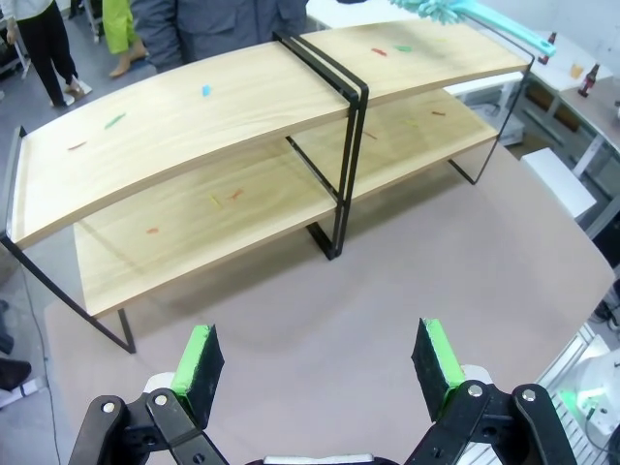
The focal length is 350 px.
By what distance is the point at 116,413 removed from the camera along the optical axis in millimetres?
80

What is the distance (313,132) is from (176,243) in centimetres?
31.4

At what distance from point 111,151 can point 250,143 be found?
0.512 ft

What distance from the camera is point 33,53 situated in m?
1.465

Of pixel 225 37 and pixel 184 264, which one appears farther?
pixel 225 37

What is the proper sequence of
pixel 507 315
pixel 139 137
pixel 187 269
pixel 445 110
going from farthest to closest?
1. pixel 445 110
2. pixel 507 315
3. pixel 187 269
4. pixel 139 137

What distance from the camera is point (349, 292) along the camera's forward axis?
0.626 meters

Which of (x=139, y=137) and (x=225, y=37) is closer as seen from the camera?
(x=139, y=137)

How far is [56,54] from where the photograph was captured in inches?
65.98

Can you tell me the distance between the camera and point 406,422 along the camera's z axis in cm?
50.0

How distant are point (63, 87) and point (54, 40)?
0.598 meters

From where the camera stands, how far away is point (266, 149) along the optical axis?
60.4 centimetres

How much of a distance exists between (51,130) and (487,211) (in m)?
0.844

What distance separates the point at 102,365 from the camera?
1.741 feet

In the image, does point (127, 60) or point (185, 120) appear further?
point (127, 60)

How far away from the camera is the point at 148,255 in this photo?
47.4 cm

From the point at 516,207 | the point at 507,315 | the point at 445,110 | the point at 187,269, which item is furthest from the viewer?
the point at 516,207

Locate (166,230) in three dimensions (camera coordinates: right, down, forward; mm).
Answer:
(-216, -12, 498)

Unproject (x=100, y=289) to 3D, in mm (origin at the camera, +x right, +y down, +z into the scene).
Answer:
(-301, 74, 439)

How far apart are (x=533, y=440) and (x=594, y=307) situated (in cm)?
81.0

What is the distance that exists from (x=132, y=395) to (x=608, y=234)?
1.985 m

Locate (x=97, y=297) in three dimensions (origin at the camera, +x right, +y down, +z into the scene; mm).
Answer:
(-302, 85, 431)

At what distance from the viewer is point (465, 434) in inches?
2.80
